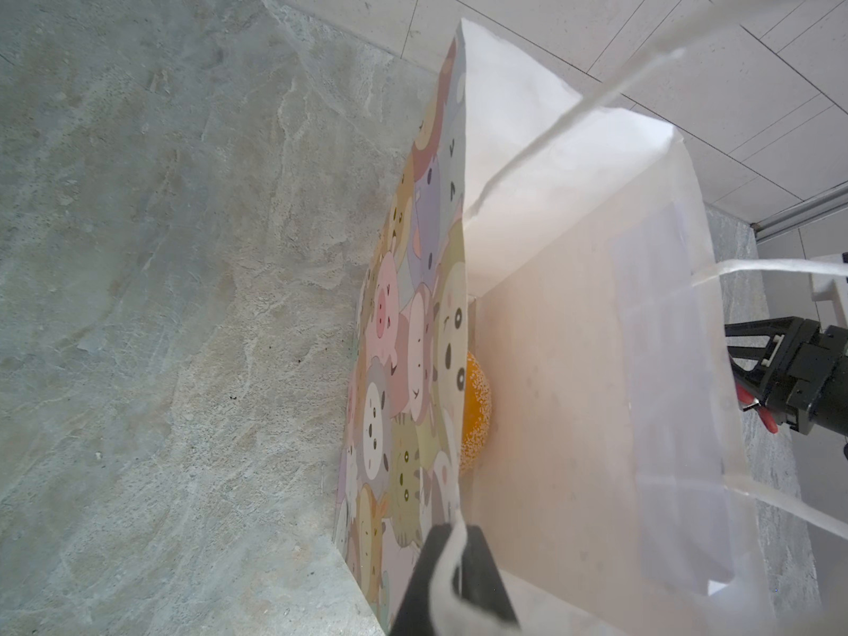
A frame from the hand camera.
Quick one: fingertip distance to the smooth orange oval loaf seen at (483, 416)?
21.6 cm.

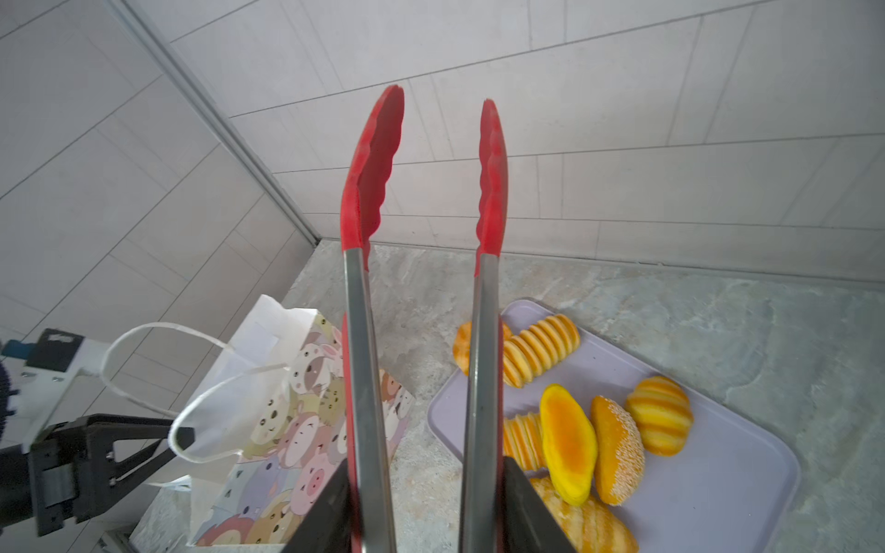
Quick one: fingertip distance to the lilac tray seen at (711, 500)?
44.9 cm.

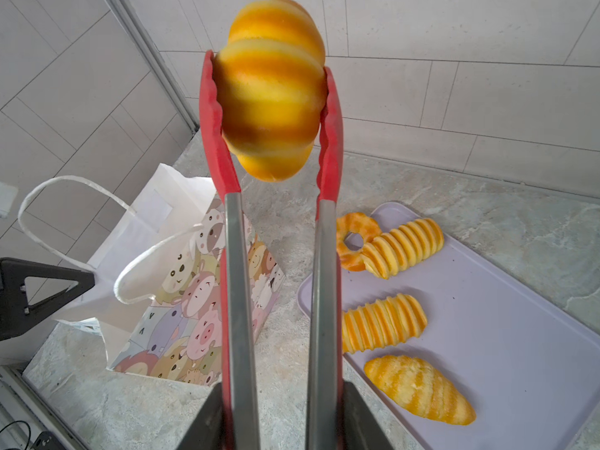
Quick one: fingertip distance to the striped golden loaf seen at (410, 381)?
35.5 cm.

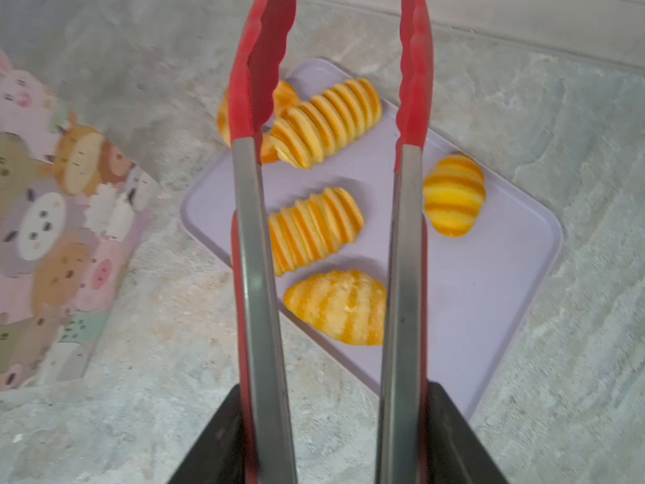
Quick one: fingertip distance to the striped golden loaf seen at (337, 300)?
26.8 cm.

